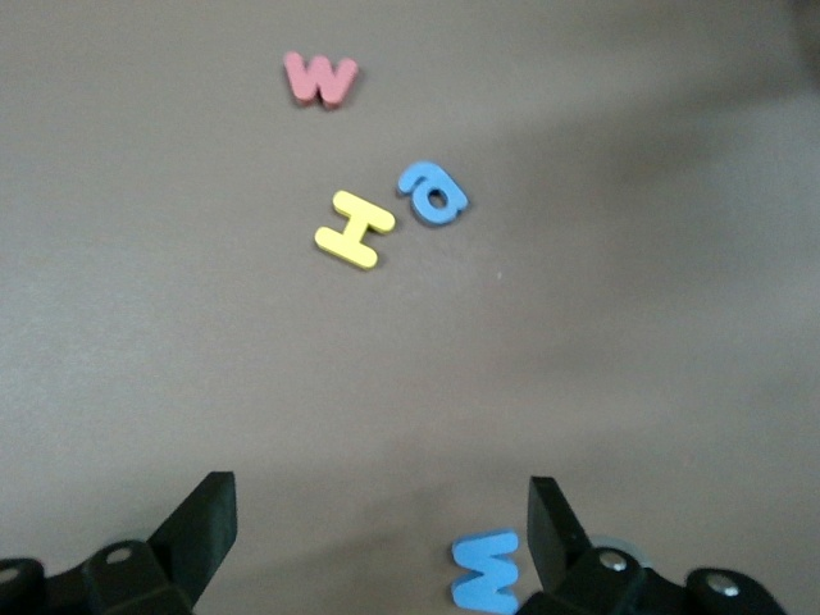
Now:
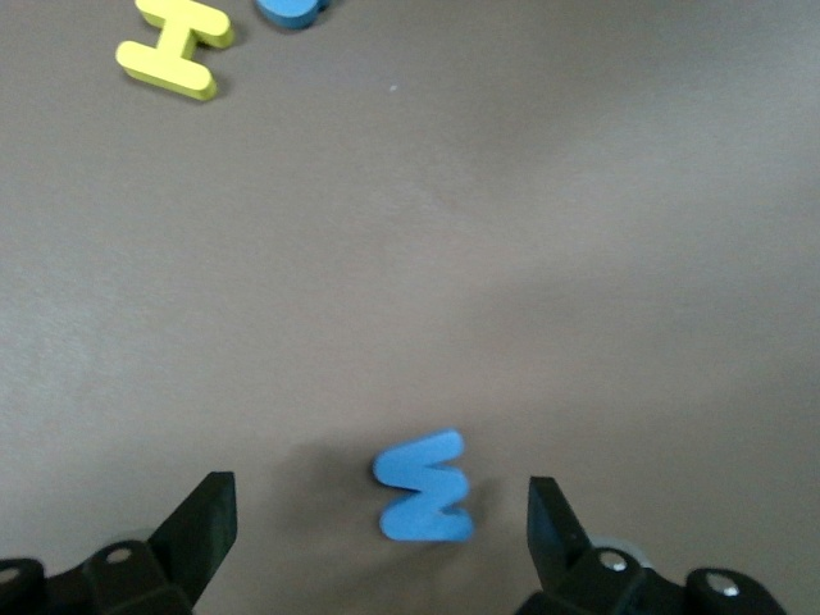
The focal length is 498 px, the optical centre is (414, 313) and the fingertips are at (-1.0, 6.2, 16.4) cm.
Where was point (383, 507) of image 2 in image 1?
[453, 581]
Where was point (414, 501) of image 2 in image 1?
[478, 580]
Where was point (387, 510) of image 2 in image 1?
[457, 584]
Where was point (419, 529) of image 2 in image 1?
[479, 602]
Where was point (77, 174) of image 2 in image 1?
[271, 310]
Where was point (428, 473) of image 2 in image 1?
[491, 561]
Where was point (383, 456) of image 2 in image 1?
[460, 543]
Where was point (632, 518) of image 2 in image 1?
out of view
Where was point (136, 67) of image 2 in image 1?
[327, 246]
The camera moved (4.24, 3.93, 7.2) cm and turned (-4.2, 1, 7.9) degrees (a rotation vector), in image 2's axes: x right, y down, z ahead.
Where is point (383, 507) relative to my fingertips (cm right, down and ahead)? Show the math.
Match in image 1: (453, 581)
Lens distortion: small
Without the rotation = (453, 581) rotated by (4.2, -1, -7.9) degrees = (476, 528)
Parallax in x = 476 - 383 = 93 px
Pixels from centre = 476 - 414 = 62 px
Depth = (focal length · move right - pixels from centre · move ahead) / parallax = (498 · 4.24 - 62 · 7.2) / 93 = (2111.52 - 446.4) / 93 = 1665.12 / 93 = 17.9 cm
Right of the camera = (x - centre x) · depth / focal length = (383 - 414) · 17.9 / 498 = -1.1 cm
Down from the camera = (y - centre y) · depth / focal length = (507 - 313) · 17.9 / 498 = 7.0 cm
Offset = (right, down, depth) - fingertips = (-1.1, 7.0, 17.9) - (-1.0, 6.2, 16.4) = (-0.1, 0.8, 1.5) cm
Would closing now pinch that exact spot? maybe
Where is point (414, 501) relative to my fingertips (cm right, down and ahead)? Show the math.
Match in image 1: (478, 580)
Lens distortion: small
Without the rotation = (478, 580) rotated by (4.2, -1, -7.9) degrees = (499, 524)
Parallax in x = 499 - 414 = 85 px
Pixels from centre = 499 - 414 = 85 px
Depth = (focal length · move right - pixels from centre · move ahead) / parallax = (498 · 4.24 - 85 · 7.2) / 85 = (2111.52 - 612) / 85 = 1499.52 / 85 = 17.6 cm
Right of the camera = (x - centre x) · depth / focal length = (414 - 414) · 17.6 / 498 = 0.0 cm
Down from the camera = (y - centre y) · depth / focal length = (501 - 313) · 17.6 / 498 = 6.6 cm
Offset = (right, down, depth) - fingertips = (0.0, 6.6, 17.6) - (-1.0, 6.2, 16.4) = (1.0, 0.4, 1.2) cm
Would closing now pinch that exact spot? maybe
